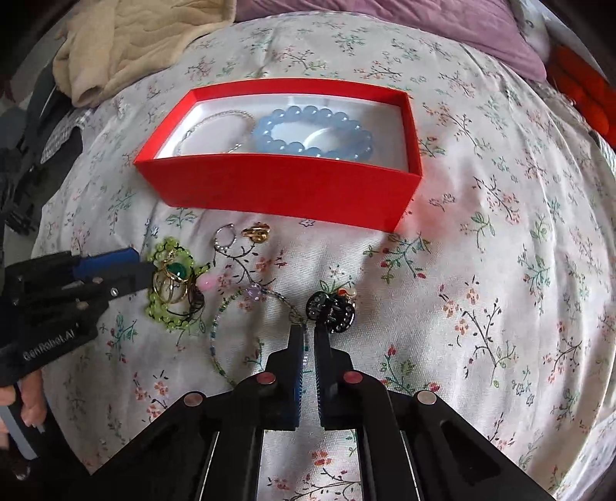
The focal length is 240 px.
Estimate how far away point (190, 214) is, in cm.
16.4
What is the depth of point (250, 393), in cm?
6.8
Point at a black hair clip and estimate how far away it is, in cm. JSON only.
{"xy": [334, 309], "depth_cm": 12.9}
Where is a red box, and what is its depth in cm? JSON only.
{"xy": [280, 185], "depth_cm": 12.5}
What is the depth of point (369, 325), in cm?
13.0
